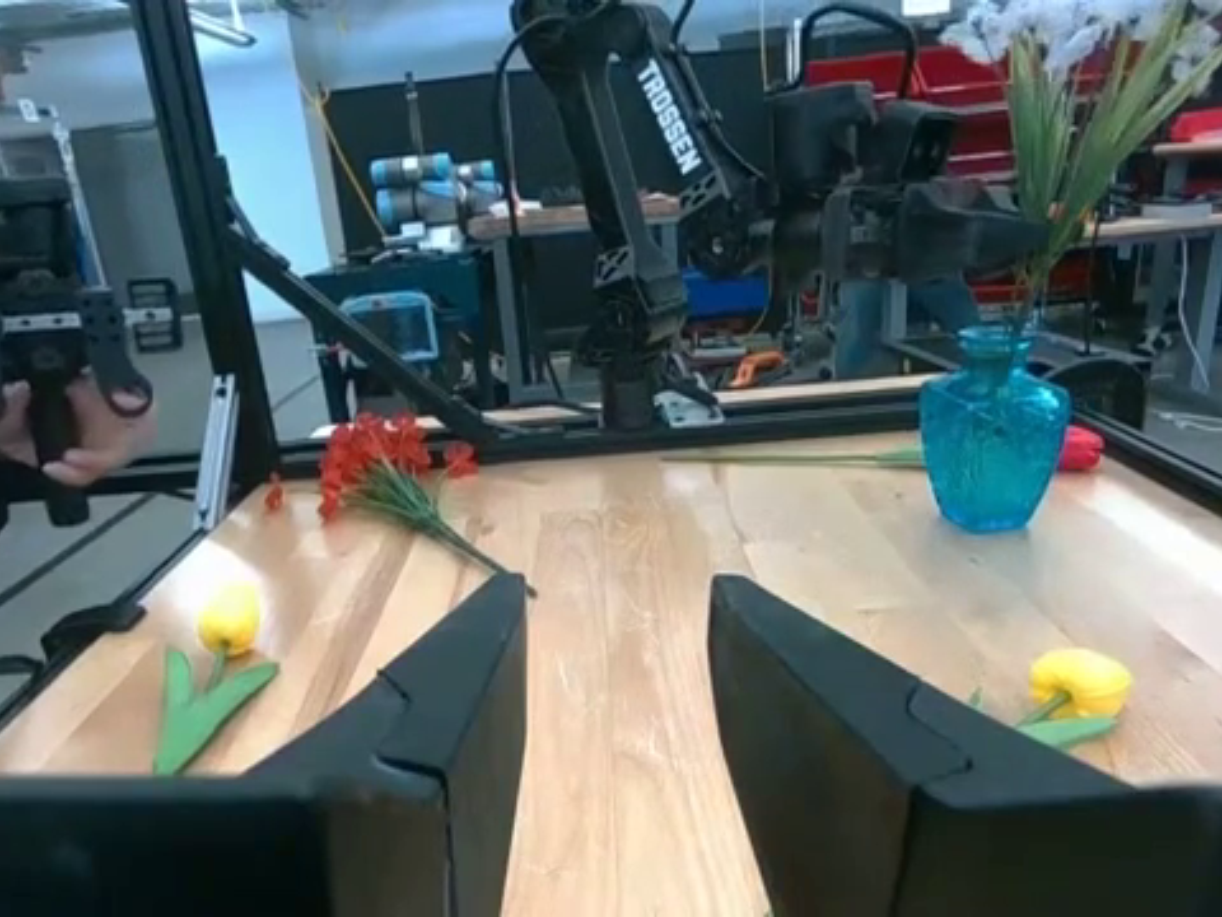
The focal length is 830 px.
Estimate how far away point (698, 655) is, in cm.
43.4
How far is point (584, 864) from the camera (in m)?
0.310
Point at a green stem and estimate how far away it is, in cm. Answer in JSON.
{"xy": [1057, 701], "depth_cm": 35.6}
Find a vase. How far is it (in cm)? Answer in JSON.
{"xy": [994, 416], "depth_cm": 50.6}
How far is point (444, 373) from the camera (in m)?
2.920
